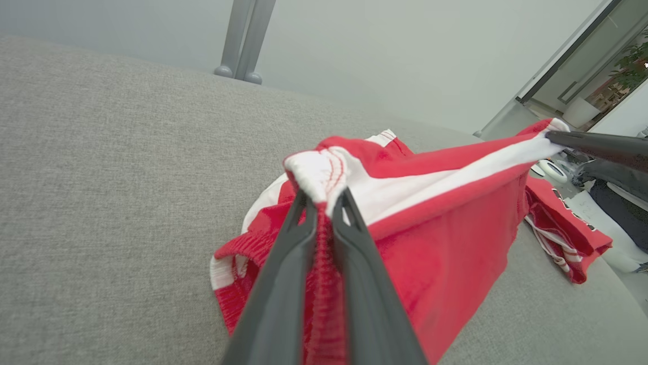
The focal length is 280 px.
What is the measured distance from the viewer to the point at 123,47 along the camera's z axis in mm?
512

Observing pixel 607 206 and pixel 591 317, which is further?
pixel 607 206

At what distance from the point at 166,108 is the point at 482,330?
335 mm

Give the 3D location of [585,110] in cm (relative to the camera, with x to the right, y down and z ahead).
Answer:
(366.9, -101.3, 377.9)

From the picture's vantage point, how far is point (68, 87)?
0.700ft

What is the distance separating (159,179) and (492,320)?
297 mm

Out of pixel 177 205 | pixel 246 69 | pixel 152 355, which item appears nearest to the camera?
pixel 152 355

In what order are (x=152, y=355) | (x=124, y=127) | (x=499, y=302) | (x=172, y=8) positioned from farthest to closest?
(x=172, y=8), (x=499, y=302), (x=124, y=127), (x=152, y=355)

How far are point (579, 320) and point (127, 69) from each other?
0.568 metres

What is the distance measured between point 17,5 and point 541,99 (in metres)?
5.094

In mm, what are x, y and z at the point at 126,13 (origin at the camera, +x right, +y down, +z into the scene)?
(-363, -311, 473)

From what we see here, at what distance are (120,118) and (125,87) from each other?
5.0 cm

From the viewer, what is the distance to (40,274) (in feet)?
0.416

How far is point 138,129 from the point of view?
212 millimetres

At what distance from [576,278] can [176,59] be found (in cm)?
77.2

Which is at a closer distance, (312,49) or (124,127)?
(124,127)

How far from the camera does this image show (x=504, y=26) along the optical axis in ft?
2.546

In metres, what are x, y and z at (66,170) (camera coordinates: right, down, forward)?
(-0.165, -0.008, 0.166)

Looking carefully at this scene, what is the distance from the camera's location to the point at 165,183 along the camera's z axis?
19.0 centimetres

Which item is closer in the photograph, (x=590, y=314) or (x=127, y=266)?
(x=127, y=266)

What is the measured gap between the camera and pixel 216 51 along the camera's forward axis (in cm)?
57.9

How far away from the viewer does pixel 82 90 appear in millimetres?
217

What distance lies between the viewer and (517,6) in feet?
2.413
